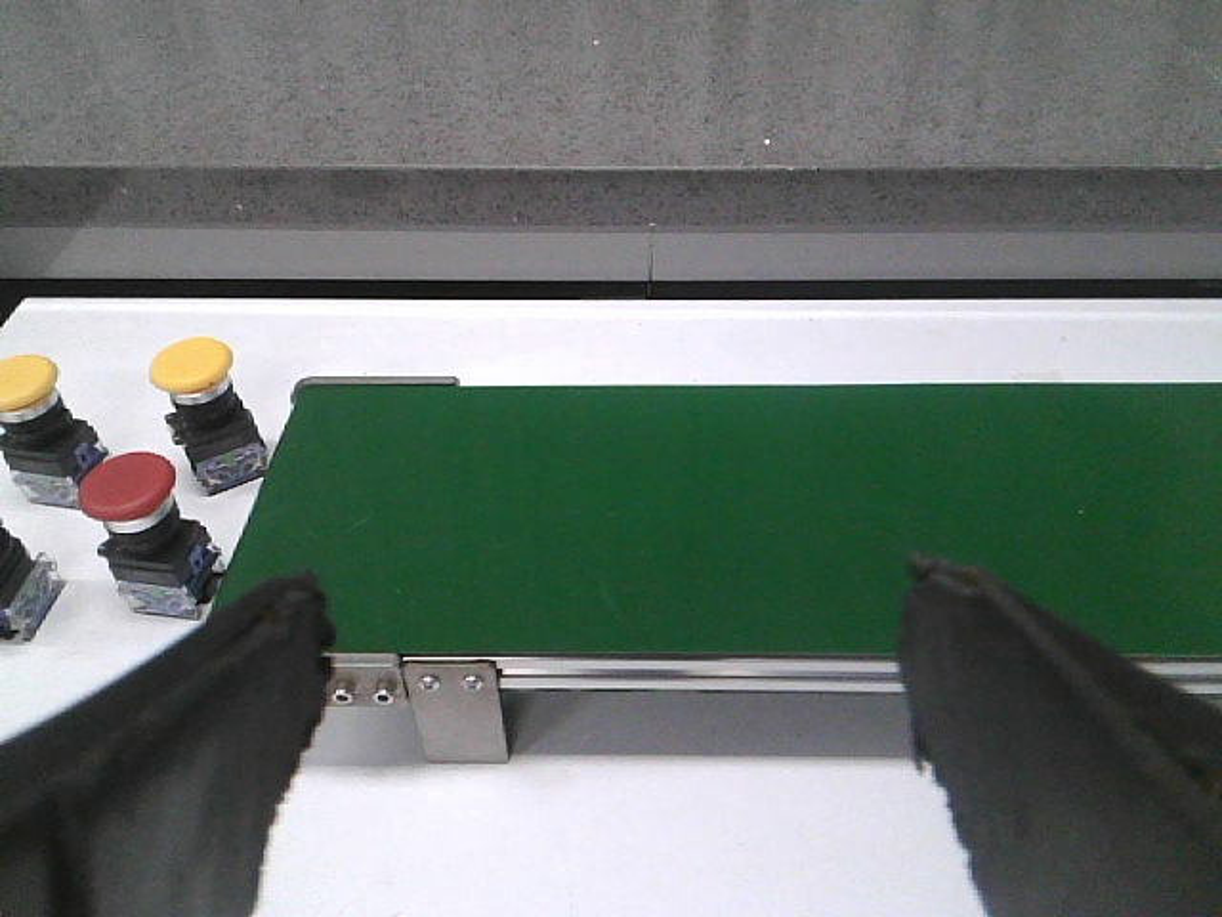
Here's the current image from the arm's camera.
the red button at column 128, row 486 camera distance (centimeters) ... 39
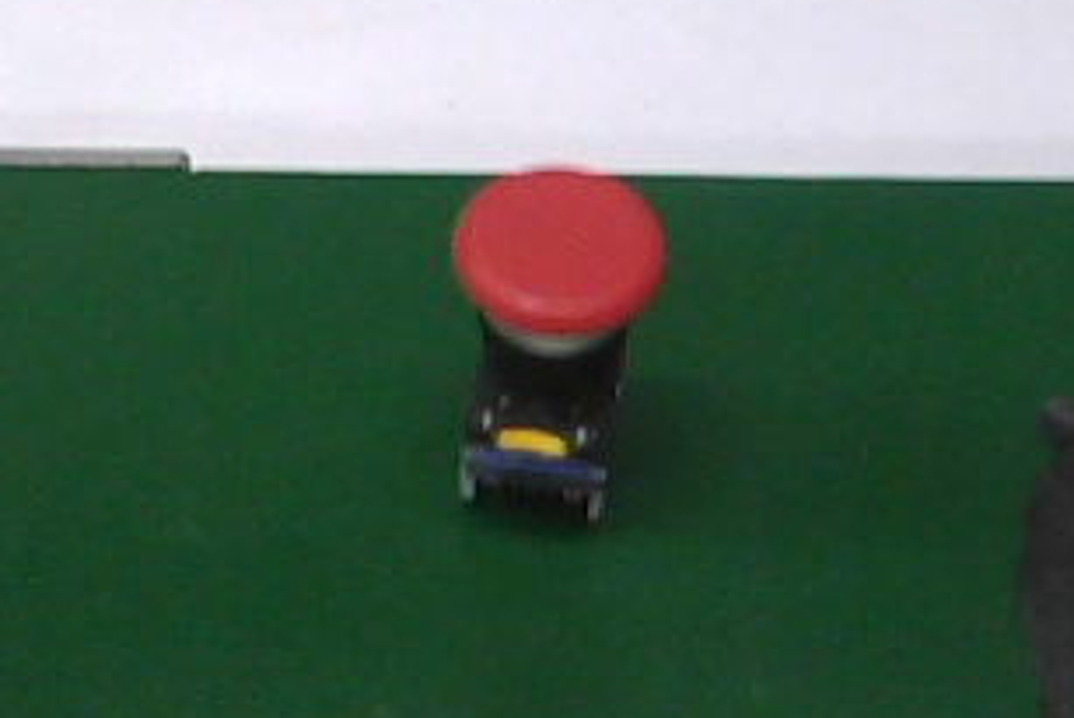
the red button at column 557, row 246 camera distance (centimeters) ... 31
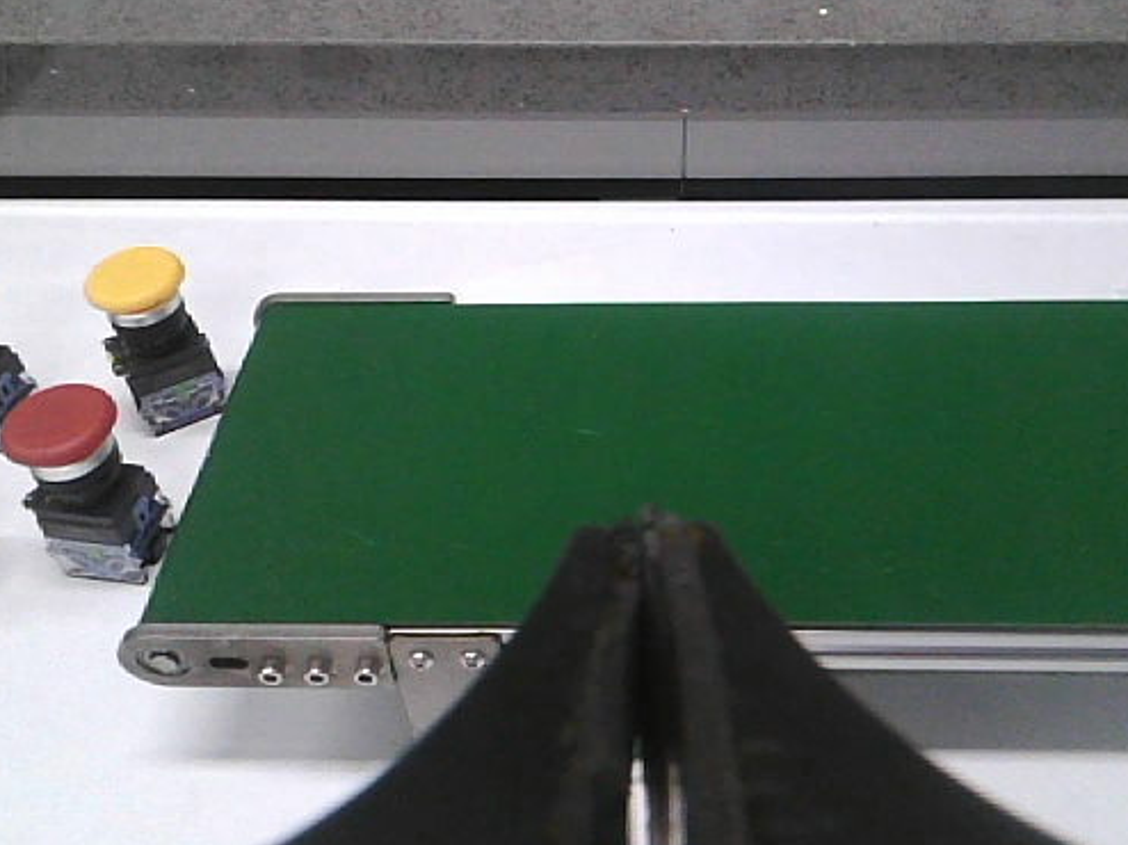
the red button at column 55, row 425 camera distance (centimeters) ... 39
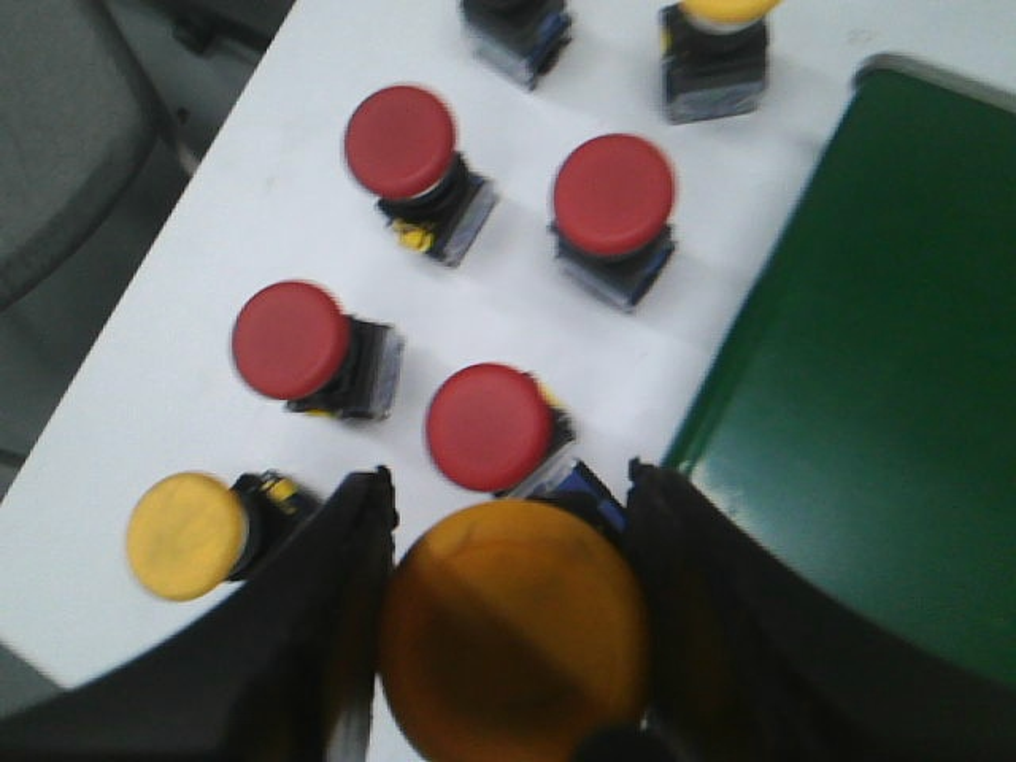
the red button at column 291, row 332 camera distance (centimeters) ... 25
